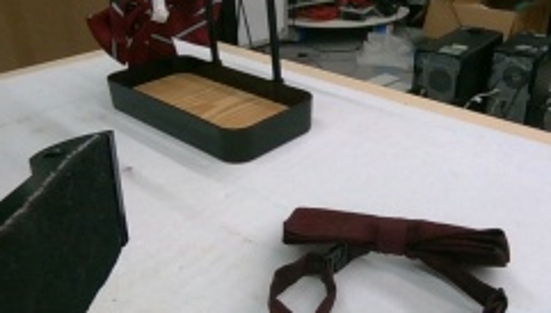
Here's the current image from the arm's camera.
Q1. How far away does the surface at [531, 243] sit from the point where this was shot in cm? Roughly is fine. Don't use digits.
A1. twenty-nine centimetres

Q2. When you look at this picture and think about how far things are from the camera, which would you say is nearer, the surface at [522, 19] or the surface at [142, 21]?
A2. the surface at [142, 21]

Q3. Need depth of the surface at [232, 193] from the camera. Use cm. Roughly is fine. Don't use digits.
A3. thirty-five centimetres

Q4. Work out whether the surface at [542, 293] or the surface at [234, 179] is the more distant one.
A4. the surface at [234, 179]

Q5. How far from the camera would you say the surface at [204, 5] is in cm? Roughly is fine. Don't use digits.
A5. fifty-four centimetres

